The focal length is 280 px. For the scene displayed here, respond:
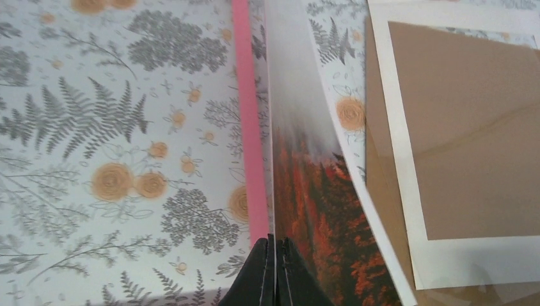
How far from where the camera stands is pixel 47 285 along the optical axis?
0.258 meters

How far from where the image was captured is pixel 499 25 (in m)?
0.431

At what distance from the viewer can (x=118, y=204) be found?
0.939 feet

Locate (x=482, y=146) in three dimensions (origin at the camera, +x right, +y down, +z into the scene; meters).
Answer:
(0.280, -0.009, 0.360)

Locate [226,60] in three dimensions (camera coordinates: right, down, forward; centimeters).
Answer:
(-5.6, -11.7, 35.1)

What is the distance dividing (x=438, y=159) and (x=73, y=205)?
0.419 metres

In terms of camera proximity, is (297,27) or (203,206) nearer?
(203,206)

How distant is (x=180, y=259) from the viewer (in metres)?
0.280

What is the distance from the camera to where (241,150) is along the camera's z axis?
1.049ft

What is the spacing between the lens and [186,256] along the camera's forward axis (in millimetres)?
281

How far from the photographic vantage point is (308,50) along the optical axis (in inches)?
14.57

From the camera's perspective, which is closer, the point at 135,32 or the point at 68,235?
the point at 68,235

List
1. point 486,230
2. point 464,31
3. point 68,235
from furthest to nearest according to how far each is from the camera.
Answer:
point 464,31 → point 486,230 → point 68,235

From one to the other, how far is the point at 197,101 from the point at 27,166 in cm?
18.7

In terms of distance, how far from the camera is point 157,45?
1.131 ft

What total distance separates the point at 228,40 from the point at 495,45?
1.328ft

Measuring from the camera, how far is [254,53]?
1.180 ft

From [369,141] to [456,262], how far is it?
166mm

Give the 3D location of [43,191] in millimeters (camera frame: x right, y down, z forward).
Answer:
(-232, 39, 280)

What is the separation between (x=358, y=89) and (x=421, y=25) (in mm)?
160

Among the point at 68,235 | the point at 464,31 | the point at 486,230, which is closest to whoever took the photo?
the point at 68,235

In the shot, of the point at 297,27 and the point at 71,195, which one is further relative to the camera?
the point at 297,27

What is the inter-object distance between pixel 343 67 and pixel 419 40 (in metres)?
0.133
